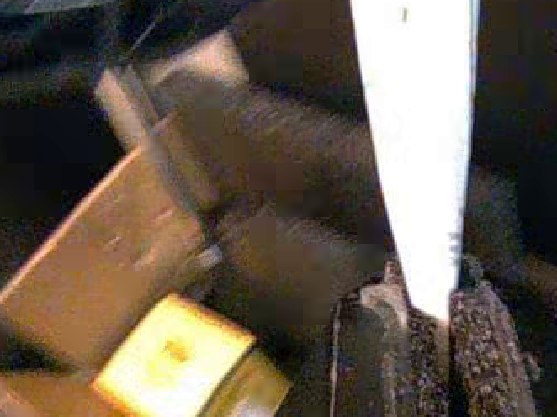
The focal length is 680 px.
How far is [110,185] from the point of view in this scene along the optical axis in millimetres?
510

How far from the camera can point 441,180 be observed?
0.265 ft

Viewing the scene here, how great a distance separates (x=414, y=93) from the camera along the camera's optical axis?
7.9cm

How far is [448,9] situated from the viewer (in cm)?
7.6

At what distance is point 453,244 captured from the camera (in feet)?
0.270

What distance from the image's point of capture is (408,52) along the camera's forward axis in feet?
0.257

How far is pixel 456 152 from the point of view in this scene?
80mm

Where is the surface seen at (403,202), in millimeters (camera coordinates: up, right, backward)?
(1, 15, -83)

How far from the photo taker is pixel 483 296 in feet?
0.261

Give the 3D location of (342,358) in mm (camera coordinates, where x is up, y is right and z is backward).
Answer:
(-16, 7, -73)

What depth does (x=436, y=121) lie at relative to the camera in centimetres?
7.9
